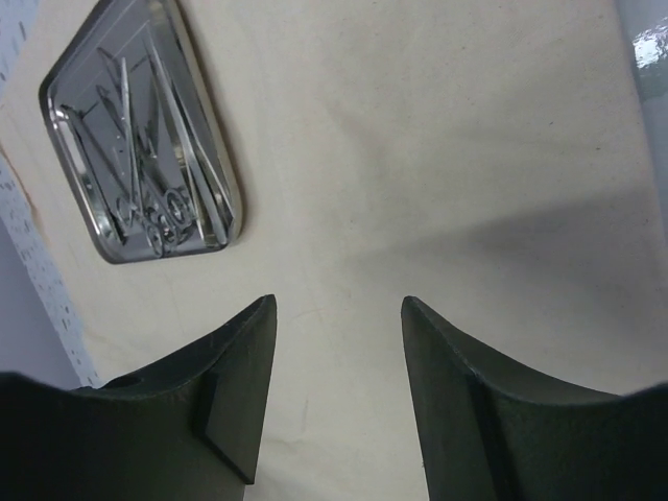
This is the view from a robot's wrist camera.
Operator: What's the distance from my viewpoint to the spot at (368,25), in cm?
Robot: 15.7cm
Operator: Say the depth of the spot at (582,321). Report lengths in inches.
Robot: 5.7in
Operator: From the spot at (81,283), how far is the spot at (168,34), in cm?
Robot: 38.5cm
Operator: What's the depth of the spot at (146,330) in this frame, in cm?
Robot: 41.0cm
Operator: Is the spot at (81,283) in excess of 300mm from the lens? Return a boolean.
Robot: true
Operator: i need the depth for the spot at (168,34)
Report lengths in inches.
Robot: 8.9in
